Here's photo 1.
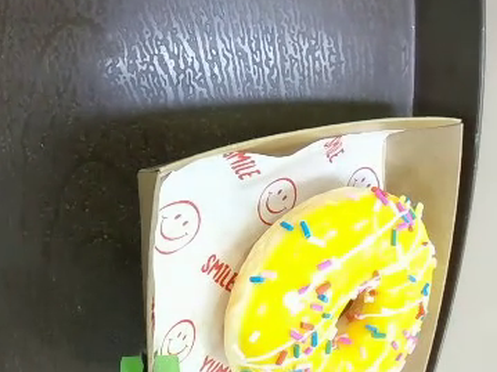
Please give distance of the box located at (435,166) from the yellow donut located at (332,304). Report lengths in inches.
2.9 in.
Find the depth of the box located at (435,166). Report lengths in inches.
7.6 in.
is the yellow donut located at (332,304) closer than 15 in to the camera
Yes.
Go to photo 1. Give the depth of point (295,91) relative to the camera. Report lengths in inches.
7.6 in.
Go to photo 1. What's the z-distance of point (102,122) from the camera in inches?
6.9 in.
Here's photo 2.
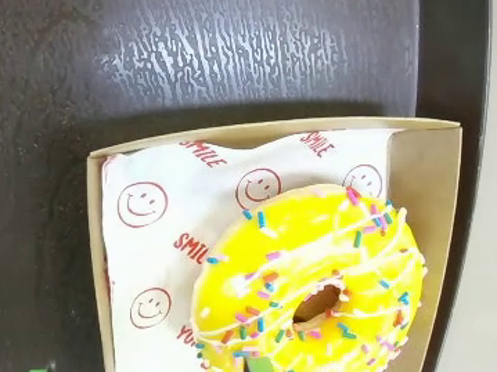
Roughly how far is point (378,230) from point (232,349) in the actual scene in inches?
2.6 in.
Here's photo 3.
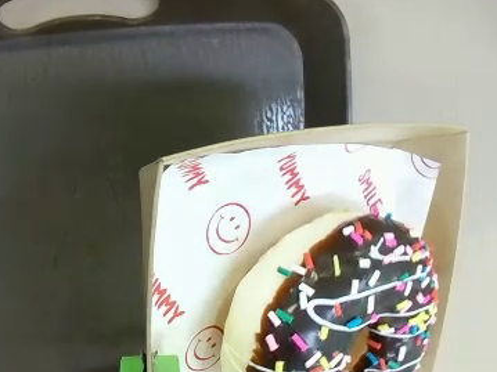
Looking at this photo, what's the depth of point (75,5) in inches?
9.9 in.
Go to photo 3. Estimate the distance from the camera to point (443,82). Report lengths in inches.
12.9 in.
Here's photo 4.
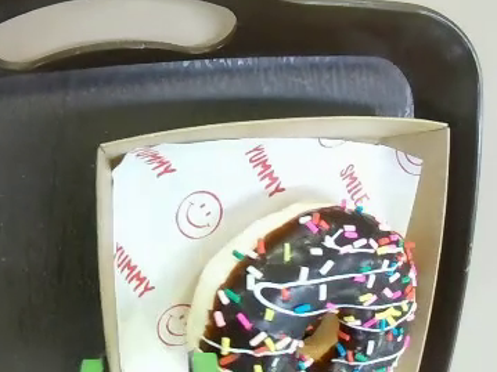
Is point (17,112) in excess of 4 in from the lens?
Yes.
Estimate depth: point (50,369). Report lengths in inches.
7.4 in.
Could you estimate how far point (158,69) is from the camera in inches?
7.1 in.
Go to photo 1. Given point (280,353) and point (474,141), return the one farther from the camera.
Point (474,141).
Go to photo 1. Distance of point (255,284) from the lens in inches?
6.0 in.
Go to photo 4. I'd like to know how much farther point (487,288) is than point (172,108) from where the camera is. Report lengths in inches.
3.2 in.
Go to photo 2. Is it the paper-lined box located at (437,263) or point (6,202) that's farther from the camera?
The paper-lined box located at (437,263).
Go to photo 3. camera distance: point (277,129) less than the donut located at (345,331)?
No.
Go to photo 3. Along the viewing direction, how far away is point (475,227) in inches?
14.1 in.
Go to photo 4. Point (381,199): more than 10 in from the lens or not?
No.
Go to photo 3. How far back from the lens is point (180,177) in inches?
5.3 in.
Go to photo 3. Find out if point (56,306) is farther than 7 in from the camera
Yes.
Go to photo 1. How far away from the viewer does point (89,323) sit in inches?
7.7 in.
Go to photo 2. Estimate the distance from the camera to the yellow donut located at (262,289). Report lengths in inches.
6.5 in.
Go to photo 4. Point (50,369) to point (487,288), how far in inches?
9.3 in.
